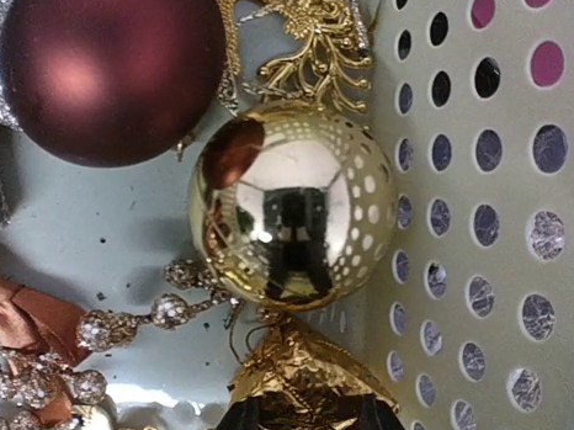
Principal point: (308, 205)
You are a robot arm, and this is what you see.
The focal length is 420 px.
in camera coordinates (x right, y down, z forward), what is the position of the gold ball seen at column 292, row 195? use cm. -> (-0.3, -0.2, 8.4)
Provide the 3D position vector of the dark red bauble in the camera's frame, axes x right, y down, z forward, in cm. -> (-3.4, -2.6, 6.4)
